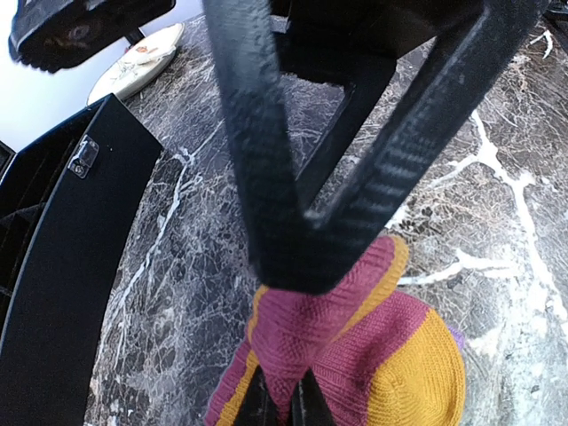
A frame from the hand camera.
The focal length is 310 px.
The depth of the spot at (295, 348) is 0.081 metres.
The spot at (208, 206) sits 0.209 metres from the camera.
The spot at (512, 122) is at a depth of 0.147 metres.
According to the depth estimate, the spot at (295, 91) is 0.236 metres from the camera.
